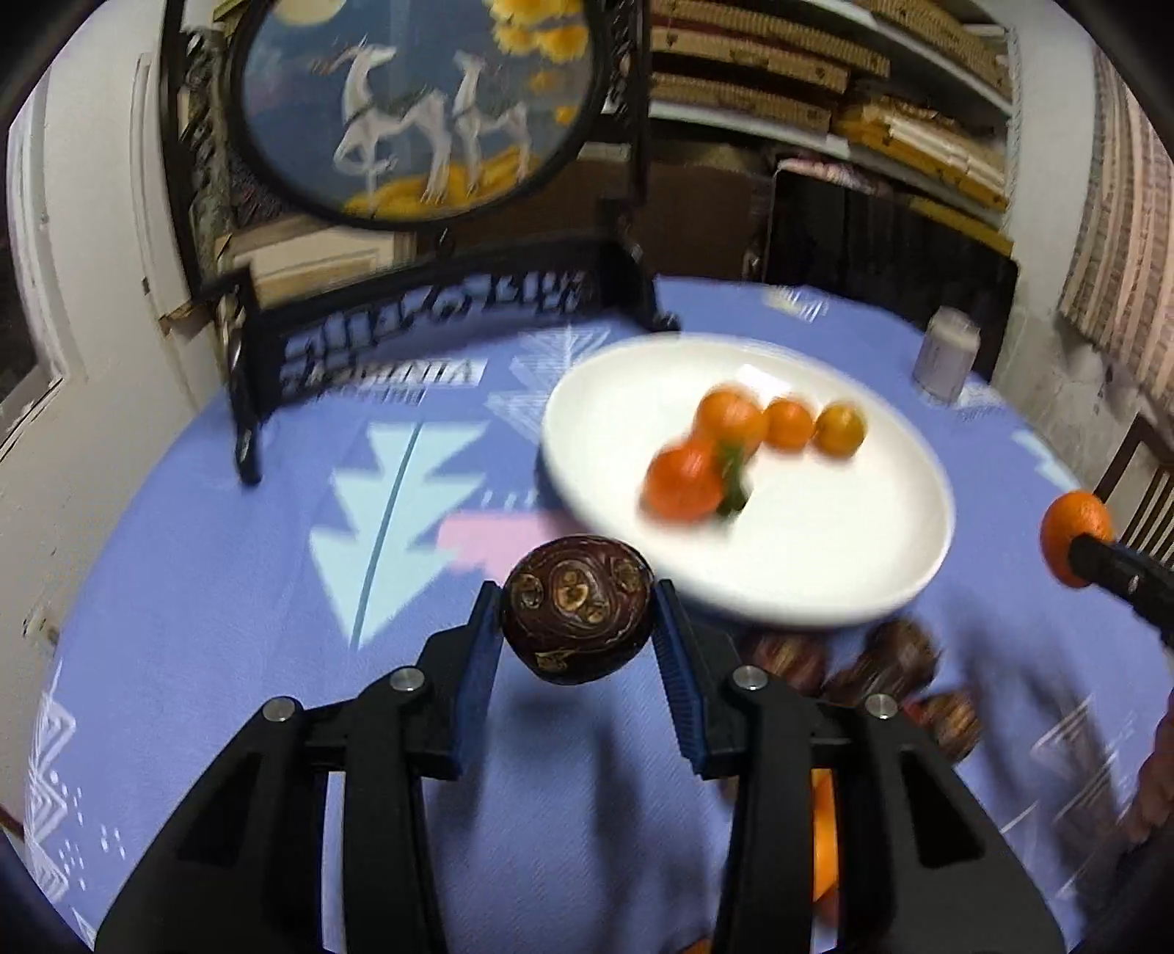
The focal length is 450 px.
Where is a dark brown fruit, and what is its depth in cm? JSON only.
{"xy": [578, 610], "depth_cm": 10.4}
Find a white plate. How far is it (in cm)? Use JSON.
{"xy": [830, 580], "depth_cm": 20.1}
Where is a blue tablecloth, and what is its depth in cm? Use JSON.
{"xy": [221, 610], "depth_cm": 17.7}
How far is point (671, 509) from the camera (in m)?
0.215
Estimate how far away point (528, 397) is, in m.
0.327
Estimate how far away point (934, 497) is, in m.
0.214
